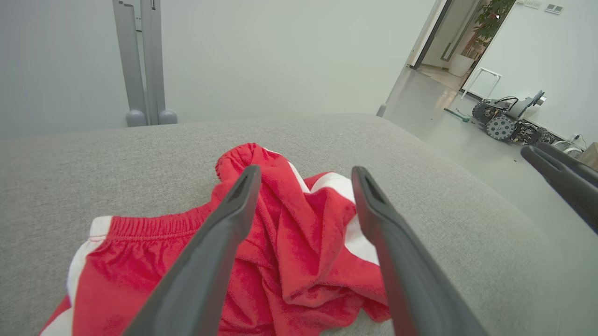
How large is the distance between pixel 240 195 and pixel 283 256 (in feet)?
0.218

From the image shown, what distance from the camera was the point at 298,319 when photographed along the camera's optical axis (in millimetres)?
130

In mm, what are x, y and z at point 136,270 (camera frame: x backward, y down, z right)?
(-131, 65, -96)

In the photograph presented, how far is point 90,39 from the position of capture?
42.5cm

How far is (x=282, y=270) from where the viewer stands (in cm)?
12.8

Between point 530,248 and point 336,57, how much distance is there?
702mm

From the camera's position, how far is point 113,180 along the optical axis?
0.213 m

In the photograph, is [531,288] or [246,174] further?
[531,288]

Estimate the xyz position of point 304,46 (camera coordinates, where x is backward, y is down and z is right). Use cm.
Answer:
(-68.5, -34.4, 1.7)

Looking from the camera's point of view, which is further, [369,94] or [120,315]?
[369,94]

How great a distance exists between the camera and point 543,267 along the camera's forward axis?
290 mm

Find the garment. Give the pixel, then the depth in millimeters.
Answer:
(289, 252), 135 millimeters

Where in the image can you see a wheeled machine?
[509, 121]

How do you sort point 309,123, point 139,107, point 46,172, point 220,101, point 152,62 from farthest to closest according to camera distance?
point 220,101 → point 139,107 → point 152,62 → point 309,123 → point 46,172

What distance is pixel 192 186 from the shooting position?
232mm

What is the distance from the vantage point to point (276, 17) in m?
0.587

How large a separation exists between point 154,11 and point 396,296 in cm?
60.8

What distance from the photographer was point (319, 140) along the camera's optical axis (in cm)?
38.7

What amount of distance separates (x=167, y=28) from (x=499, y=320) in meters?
0.706
